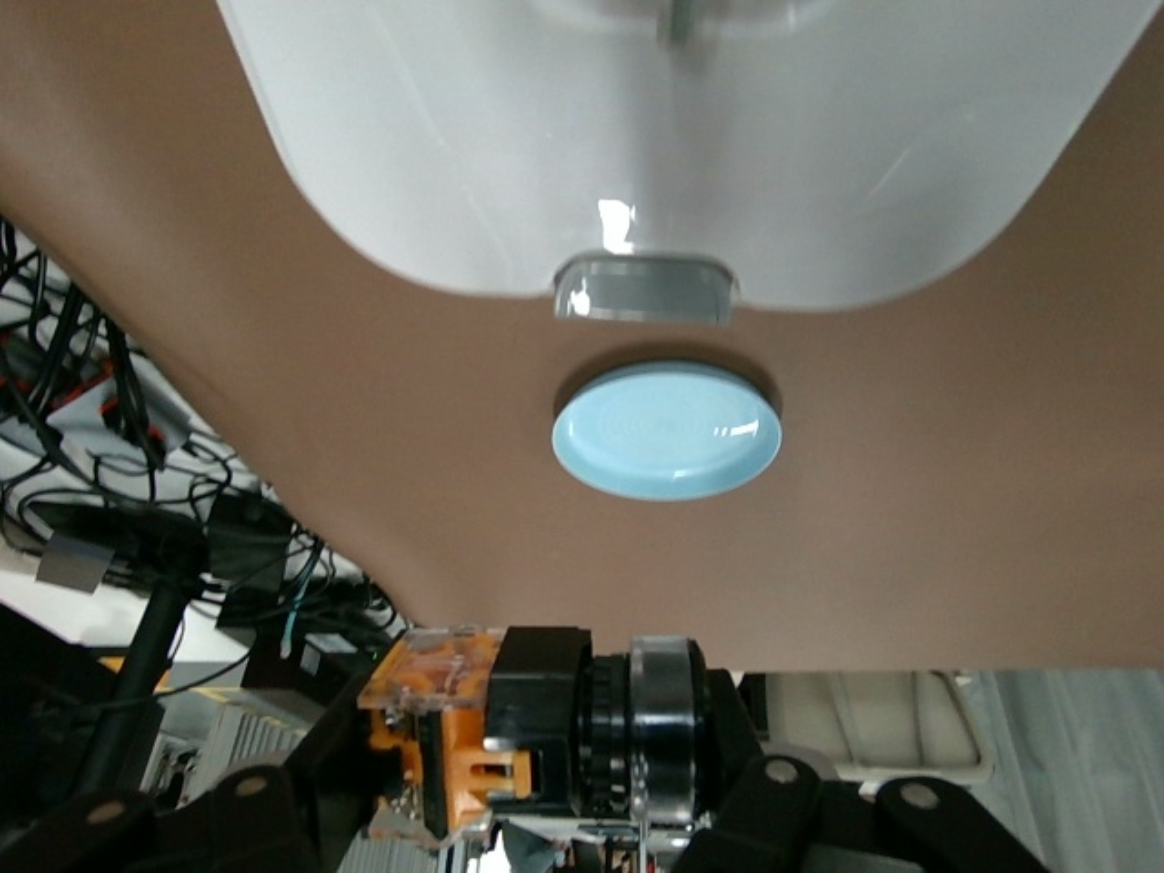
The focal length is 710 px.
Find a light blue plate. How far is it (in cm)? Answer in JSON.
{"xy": [664, 428], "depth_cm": 59.4}
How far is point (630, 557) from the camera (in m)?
0.82
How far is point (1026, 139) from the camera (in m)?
0.20
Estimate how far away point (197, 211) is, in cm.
42.9
